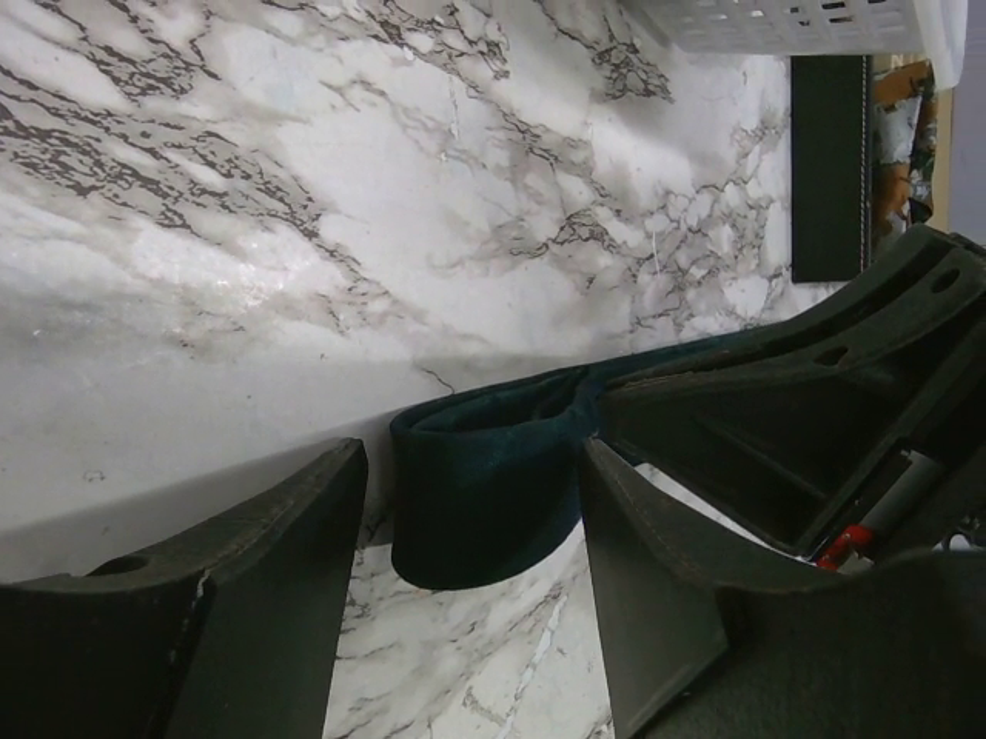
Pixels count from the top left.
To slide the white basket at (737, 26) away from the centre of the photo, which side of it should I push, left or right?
left

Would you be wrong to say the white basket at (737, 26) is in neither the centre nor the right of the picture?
yes

